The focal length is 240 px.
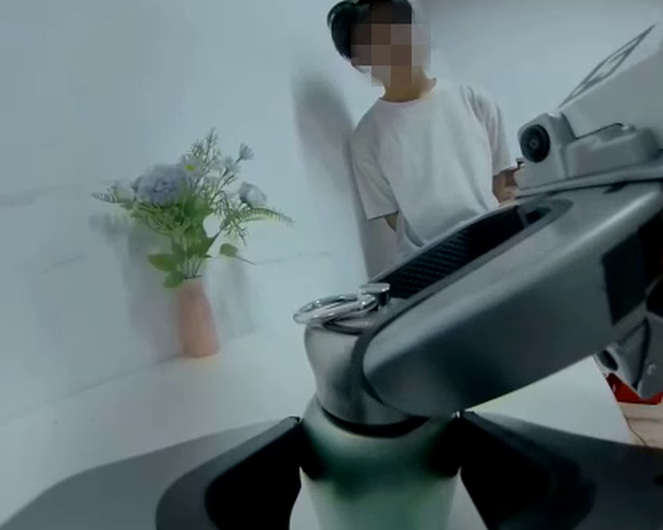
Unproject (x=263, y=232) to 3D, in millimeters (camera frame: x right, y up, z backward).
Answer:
(-146, 70, -524)

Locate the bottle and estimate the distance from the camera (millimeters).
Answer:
[373, 521], 71 millimeters

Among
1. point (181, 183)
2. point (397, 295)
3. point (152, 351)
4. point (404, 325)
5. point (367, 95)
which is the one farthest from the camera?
point (367, 95)

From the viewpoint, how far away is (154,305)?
35.7 centimetres

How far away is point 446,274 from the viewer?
0.356ft

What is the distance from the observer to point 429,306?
4.7 cm

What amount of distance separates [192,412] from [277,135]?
559 mm

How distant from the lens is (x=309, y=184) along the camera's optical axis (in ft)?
2.049

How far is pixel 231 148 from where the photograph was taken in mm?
461

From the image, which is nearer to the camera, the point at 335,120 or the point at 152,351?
the point at 152,351

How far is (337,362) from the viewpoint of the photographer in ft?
0.231

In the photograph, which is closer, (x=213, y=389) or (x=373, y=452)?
(x=373, y=452)

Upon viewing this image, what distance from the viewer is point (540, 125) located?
0.250ft

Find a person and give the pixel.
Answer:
(426, 157)

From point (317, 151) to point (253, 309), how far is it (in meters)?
0.443

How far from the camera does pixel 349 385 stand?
0.077 m

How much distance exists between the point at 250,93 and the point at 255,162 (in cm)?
15.9

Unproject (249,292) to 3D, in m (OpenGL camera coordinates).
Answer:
(-0.171, -0.053, -0.495)

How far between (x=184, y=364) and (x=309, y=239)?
0.400 metres
